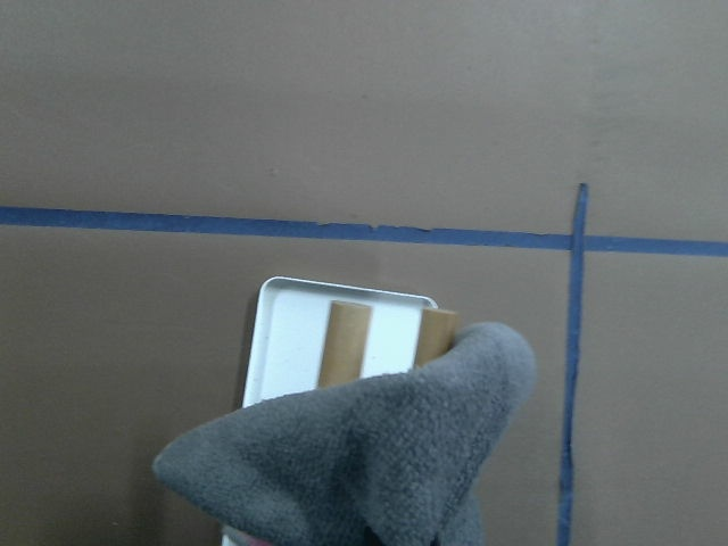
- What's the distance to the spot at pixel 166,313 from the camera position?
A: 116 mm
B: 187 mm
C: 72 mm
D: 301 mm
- D
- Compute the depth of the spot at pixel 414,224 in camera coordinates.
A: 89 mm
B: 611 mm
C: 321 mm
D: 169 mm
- C
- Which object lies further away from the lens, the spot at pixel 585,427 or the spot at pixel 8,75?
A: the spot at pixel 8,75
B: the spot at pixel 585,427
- B
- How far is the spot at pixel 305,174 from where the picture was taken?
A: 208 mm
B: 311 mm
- B
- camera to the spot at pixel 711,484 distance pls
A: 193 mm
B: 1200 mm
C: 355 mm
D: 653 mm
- C
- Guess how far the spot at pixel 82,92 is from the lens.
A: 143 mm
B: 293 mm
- B
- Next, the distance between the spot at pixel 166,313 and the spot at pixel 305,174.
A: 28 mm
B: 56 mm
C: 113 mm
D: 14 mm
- C
